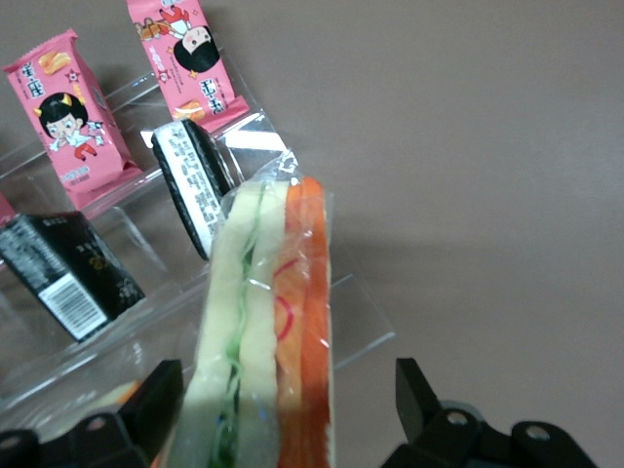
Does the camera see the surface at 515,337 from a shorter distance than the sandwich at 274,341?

No

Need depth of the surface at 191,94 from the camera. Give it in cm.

27.0 centimetres

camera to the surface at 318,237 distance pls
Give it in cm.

16.6 centimetres

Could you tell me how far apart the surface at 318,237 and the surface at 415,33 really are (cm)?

26.8 centimetres

